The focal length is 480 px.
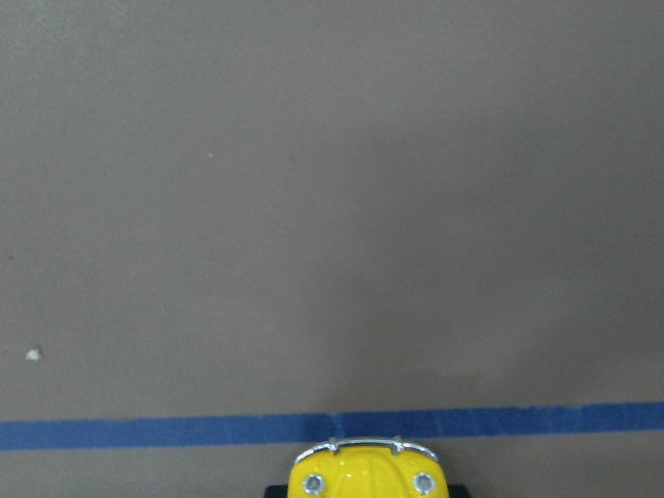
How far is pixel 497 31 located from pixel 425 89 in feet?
0.099

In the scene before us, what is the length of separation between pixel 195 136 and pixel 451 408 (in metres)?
0.126

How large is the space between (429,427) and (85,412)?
0.117 m

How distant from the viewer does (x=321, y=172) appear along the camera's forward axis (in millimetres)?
160

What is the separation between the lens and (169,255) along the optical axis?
161mm

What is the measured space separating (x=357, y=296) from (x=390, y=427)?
47 millimetres

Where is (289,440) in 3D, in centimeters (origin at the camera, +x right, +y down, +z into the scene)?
(-1.4, 6.5, 16.6)

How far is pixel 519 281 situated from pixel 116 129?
14.3cm

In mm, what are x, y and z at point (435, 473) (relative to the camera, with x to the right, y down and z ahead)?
(30, 64, 139)

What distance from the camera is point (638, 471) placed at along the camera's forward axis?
0.554ft

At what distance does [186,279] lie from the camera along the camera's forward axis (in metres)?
0.161

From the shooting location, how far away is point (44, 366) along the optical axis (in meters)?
0.162

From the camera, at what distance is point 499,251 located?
0.534ft

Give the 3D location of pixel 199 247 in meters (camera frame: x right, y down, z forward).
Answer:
(-0.044, -0.001, 0.161)

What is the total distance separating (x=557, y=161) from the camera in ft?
0.529

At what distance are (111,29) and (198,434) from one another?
0.137m

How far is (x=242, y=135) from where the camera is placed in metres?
0.159

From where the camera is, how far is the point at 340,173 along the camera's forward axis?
160mm
